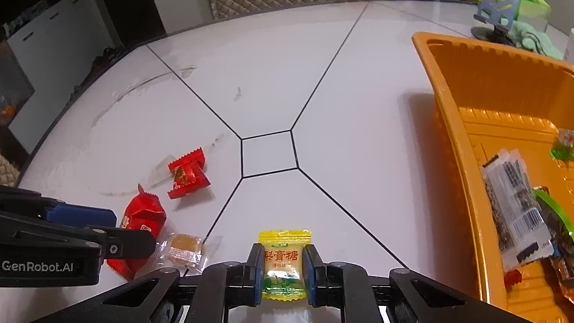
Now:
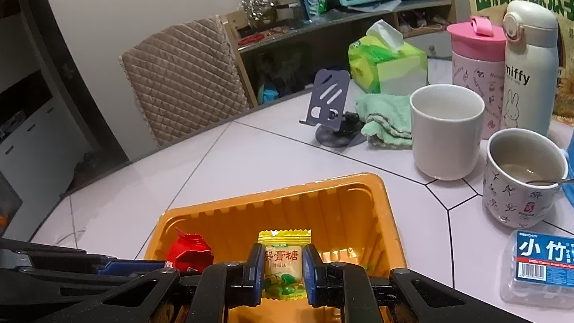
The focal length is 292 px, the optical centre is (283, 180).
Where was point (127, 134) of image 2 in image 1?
[177, 19]
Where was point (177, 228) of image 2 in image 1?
[431, 51]
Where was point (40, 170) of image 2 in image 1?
[57, 60]
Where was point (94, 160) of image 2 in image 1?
[115, 55]
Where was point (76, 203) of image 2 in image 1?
[162, 49]
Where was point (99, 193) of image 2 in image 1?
[204, 38]
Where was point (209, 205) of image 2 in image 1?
[466, 40]
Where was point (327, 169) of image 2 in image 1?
hidden
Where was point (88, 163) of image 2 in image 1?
[108, 58]
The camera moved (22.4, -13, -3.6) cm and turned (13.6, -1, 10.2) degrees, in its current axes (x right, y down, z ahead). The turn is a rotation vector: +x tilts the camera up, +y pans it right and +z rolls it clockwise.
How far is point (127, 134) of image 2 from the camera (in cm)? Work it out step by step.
In image 1: (177, 19)
Lens distortion: too large to triangulate
Depth: about 135.9 cm
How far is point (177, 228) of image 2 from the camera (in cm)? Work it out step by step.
In image 1: (431, 51)
Lens distortion: too large to triangulate
Depth: about 27.6 cm
